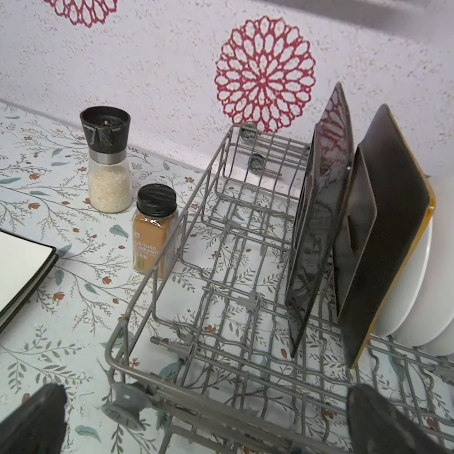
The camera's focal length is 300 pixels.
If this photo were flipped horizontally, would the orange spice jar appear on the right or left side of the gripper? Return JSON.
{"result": "right"}

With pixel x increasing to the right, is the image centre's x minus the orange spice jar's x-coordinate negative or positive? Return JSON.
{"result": "positive"}

